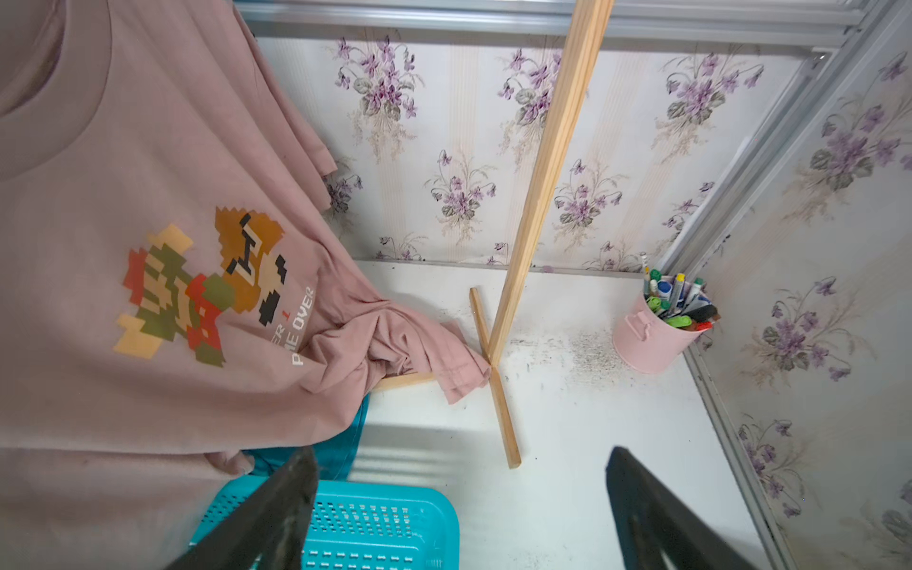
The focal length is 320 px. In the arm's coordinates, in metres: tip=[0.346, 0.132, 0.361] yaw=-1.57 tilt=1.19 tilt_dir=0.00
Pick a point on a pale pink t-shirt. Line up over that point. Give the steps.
Pale pink t-shirt: pixel (201, 333)
Where the gripper would land: (455, 547)
Error right in the picture ≈ -0.209 m
Error up in the picture ≈ 0.114 m
Picture right, in the arm's axes = (cos(yaw), sin(yaw)) = (cos(-1.57), sin(-1.57)) = (0.001, -1.000)
Picture up, in the arm's axes = (-sin(yaw), cos(yaw)) = (1.000, 0.001)
Move = error right · picture right + error up · picture up = -0.209 · (0.001, -1.000) + 0.114 · (1.000, 0.001) = (0.114, 0.209) m
Goal = tip + move = (0.346, 0.132) + (0.114, 0.209) = (0.460, 0.341) m
Length of the move = √(0.114² + 0.209²) = 0.238 m
Lined up before moving (within 0.02 m)? 0.238 ≥ 0.02, so no
